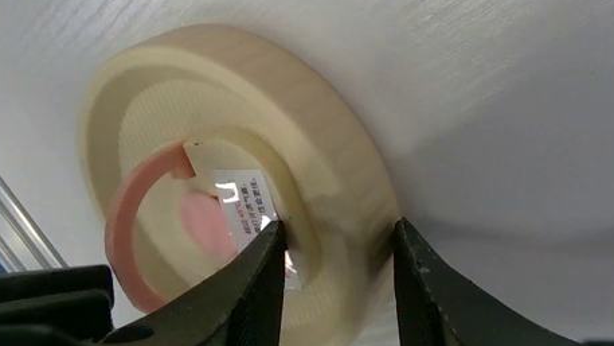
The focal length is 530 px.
fingertips to the pink tab handle	0.056 m
